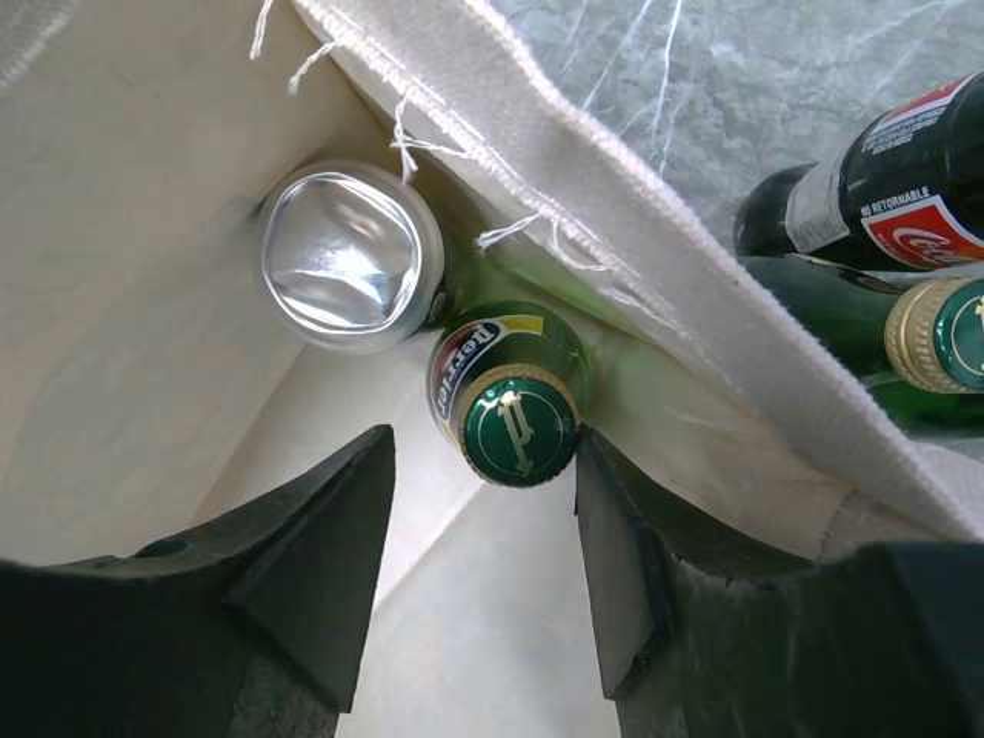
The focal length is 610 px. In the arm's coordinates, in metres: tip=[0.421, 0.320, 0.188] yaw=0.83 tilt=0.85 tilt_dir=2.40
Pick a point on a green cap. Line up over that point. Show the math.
Green cap: at (520, 423)
Spot straight below the gripper: (481, 440)
Error right in the picture ≈ 0.009 m
Error up in the picture ≈ 0.007 m
Picture right, in the arm's axes = (cos(yaw), sin(yaw)) = (cos(0.83), sin(0.83)) = (0.675, 0.738)
Picture up, in the arm's axes = (-sin(yaw), cos(yaw)) = (-0.738, 0.675)
Move = error right × picture right + error up × picture up = 0.009 × (0.675, 0.738) + 0.007 × (-0.738, 0.675) = (0.001, 0.011) m
Goal = tip + move = (0.421, 0.320) + (0.001, 0.011) = (0.422, 0.331) m
Length of the move = √(0.001² + 0.011²) = 0.011 m
Lined up before the move (within 0.02 m)? 0.011 < 0.02, so yes
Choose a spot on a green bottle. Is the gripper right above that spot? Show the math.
Green bottle: at (938, 331)
Spot straight below the gripper: (481, 440)
Error right in the picture ≈ 0.104 m
Error up in the picture ≈ 0.027 m
Picture right, in the arm's axes = (cos(yaw), sin(yaw)) = (cos(0.83), sin(0.83)) = (0.675, 0.738)
Picture up, in the arm's axes = (-sin(yaw), cos(yaw)) = (-0.738, 0.675)
Move = error right × picture right + error up × picture up = 0.104 × (0.675, 0.738) + 0.027 × (-0.738, 0.675) = (0.050, 0.095) m
Goal = tip + move = (0.421, 0.320) + (0.050, 0.095) = (0.471, 0.415) m
Length of the move = √(0.050² + 0.095²) = 0.107 m
Lined up (within 0.02 m)? 0.107 ≥ 0.02, so no
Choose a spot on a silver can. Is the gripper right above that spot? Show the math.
Silver can: at (351, 254)
Spot straight below the gripper: (481, 440)
Error right in the picture ≈ -0.037 m
Error up in the picture ≈ 0.049 m
Picture right, in the arm's axes = (cos(yaw), sin(yaw)) = (cos(0.83), sin(0.83)) = (0.675, 0.738)
Picture up, in the arm's axes = (-sin(yaw), cos(yaw)) = (-0.738, 0.675)
Move = error right × picture right + error up × picture up = -0.037 × (0.675, 0.738) + 0.049 × (-0.738, 0.675) = (-0.061, 0.006) m
Goal = tip + move = (0.421, 0.320) + (-0.061, 0.006) = (0.360, 0.326) m
Length of the move = √((-0.061)² + 0.006²) = 0.061 m
Lined up (within 0.02 m)? 0.061 ≥ 0.02, so no
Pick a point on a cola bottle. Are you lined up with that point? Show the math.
Cola bottle: at (877, 192)
Spot straight below the gripper: (481, 440)
Error right in the picture ≈ 0.129 m
Error up in the picture ≈ 0.074 m
Picture right, in the arm's axes = (cos(yaw), sin(yaw)) = (cos(0.83), sin(0.83)) = (0.675, 0.738)
Picture up, in the arm's axes = (-sin(yaw), cos(yaw)) = (-0.738, 0.675)
Move = error right × picture right + error up × picture up = 0.129 × (0.675, 0.738) + 0.074 × (-0.738, 0.675) = (0.032, 0.145) m
Goal = tip + move = (0.421, 0.320) + (0.032, 0.145) = (0.453, 0.465) m
Length of the move = √(0.032² + 0.145²) = 0.148 m
Lined up (within 0.02 m)? 0.148 ≥ 0.02, so no
